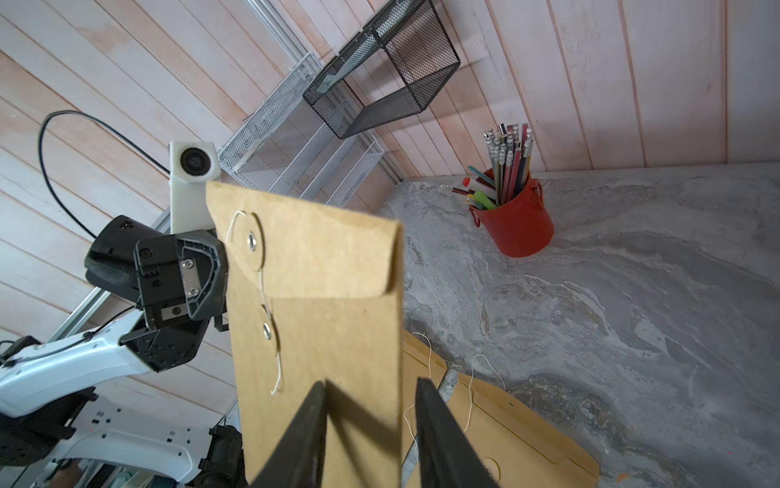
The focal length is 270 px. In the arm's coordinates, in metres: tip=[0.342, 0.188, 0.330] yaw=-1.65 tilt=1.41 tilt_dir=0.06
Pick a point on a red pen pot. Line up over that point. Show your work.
Red pen pot: at (516, 219)
Going straight down, the gripper lands at: (375, 396)
Offset right in the picture ≈ 0.078 m
Offset up in the picture ≈ 0.297 m
Picture right, in the arm's axes = (cos(yaw), sin(yaw)) = (cos(-1.65), sin(-1.65)) = (-0.079, -0.997)
Picture up, in the arm's axes = (-sin(yaw), cos(yaw)) = (0.997, -0.079)
Move = offset right * picture right + offset up * picture up = 0.078 * (-0.079, -0.997) + 0.297 * (0.997, -0.079) = (0.290, -0.101) m
New position = tip + move = (0.342, 0.188) + (0.290, -0.101) = (0.632, 0.087) m
Length of the move = sqrt(0.290^2 + (-0.101)^2) = 0.307 m
Lined up before moving (within 0.02 m)? 0.307 >= 0.02, so no
